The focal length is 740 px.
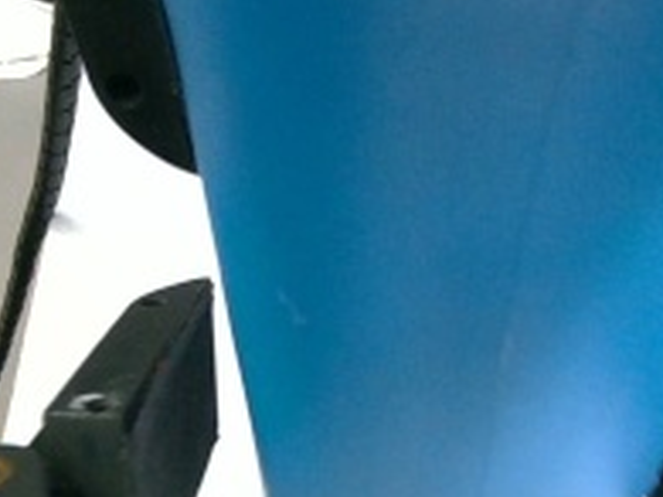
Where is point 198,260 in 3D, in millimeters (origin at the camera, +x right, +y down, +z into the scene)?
(-56, 5, 317)

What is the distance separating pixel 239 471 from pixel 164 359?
0.173 metres

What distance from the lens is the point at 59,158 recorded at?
34.1 cm

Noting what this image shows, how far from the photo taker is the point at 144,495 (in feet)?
0.235

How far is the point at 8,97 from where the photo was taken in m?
1.633

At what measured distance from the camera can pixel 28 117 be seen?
1580 mm

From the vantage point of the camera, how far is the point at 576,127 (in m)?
0.046

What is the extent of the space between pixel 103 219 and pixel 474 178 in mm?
306

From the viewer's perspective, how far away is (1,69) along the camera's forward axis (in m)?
1.693

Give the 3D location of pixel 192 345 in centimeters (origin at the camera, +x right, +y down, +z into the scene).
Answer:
(-1.7, 1.2, 8.8)

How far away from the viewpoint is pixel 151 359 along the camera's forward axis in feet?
0.264

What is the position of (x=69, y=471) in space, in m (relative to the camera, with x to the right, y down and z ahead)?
(-0.025, 0.021, 0.069)

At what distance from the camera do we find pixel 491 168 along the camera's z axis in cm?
4.8

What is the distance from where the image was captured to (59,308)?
0.292 metres
